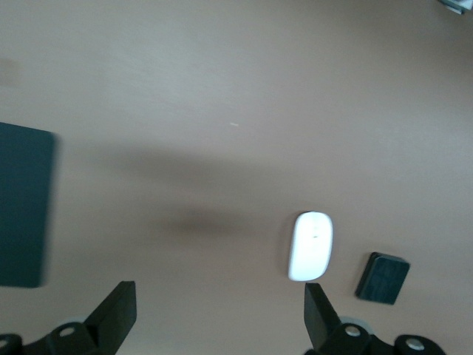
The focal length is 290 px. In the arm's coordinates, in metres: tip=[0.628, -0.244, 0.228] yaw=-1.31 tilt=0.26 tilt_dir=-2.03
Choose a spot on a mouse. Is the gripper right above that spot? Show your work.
Mouse: pixel (310, 245)
Where the gripper would land: (196, 183)
Error right in the picture ≈ 0.163 m
Error up in the picture ≈ -0.103 m
Picture right, in the arm's axes = (cos(yaw), sin(yaw)) = (cos(-1.31), sin(-1.31)) = (0.258, -0.966)
Picture up, in the arm's axes = (-sin(yaw), cos(yaw)) = (0.966, 0.258)
Move = error right · picture right + error up · picture up = 0.163 · (0.258, -0.966) + (-0.103) · (0.966, 0.258) = (-0.057, -0.184) m
New position = tip + move = (0.628, -0.244) + (-0.057, -0.184) = (0.571, -0.428) m
Distance to move = √((-0.057)² + (-0.184)²) = 0.193 m
Lined up (within 0.02 m)? 0.193 ≥ 0.02, so no
